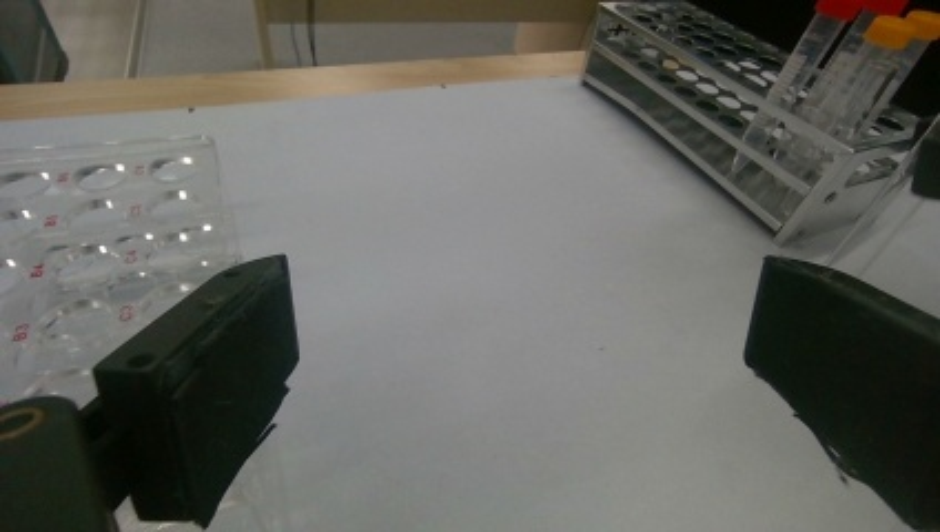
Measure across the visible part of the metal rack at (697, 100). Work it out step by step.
Actual size ≈ 25.0 cm
Opposite edges: (590, 50), (877, 195)
Size in pixels = √((877 - 590)² + (195 - 50)²) = 322 px
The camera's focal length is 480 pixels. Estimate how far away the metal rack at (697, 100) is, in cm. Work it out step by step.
Distance from the camera = focal length · actual size / size in pixels = 480 · 25.0 / 322 = 37.3 cm
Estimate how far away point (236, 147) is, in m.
0.32
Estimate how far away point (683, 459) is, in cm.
20.3
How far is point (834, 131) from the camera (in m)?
0.28
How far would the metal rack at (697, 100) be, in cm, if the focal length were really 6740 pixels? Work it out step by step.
Distance from the camera = focal length · actual size / size in pixels = 6740 · 25.0 / 322 = 523.3 cm
